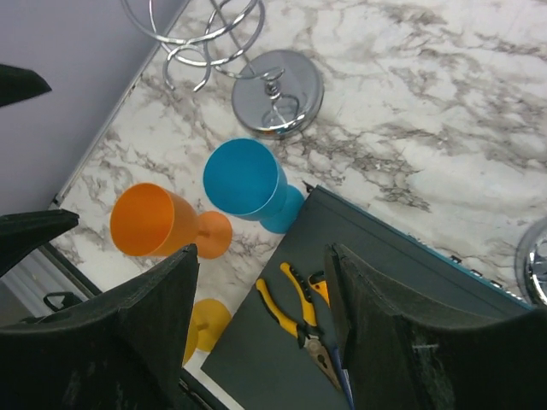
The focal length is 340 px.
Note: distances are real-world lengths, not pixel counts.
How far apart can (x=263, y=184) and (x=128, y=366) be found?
345mm

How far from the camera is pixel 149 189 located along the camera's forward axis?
0.384m

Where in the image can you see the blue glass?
(244,179)

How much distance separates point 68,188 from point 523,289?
74.8cm

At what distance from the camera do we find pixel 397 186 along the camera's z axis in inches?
18.02

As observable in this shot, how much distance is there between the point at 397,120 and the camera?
475mm

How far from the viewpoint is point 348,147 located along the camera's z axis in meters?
0.487

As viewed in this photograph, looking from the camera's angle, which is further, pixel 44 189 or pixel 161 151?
pixel 44 189

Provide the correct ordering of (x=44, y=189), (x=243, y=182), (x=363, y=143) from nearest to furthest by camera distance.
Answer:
(x=243, y=182) → (x=363, y=143) → (x=44, y=189)

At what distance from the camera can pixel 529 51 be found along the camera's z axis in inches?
17.45

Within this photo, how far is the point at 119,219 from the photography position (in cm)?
38.6

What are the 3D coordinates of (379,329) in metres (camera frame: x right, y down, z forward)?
(0.023, 0.028, 0.075)

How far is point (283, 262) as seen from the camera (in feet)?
1.402

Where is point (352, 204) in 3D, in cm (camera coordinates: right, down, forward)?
(9.7, -0.4, 42.7)

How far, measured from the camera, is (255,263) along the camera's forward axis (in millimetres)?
493

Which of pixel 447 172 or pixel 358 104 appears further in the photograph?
pixel 358 104

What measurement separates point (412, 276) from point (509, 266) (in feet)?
0.411

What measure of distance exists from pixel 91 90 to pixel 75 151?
125 mm

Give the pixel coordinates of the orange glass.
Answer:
[154, 219]
